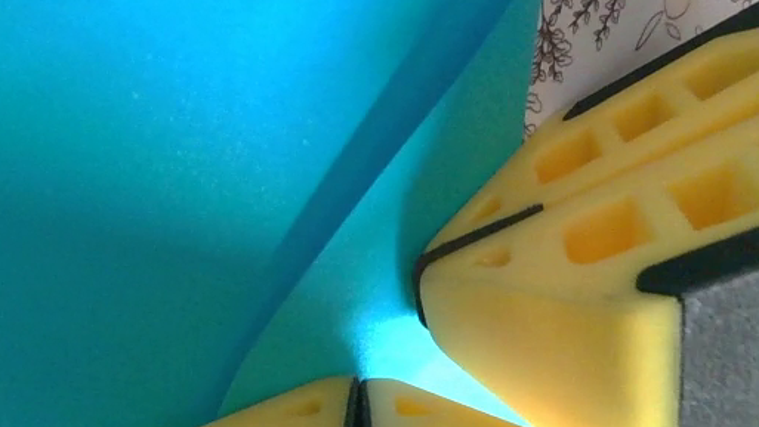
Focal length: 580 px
Input: Relative to the gripper, is the teal paper at pixel <136, 40> on the left?
(1) No (2) Yes
Output: 2
Input: Find the depth of the teal paper at pixel <136, 40>.
(1) 4.2 cm (2) 6.1 cm
Output: 2
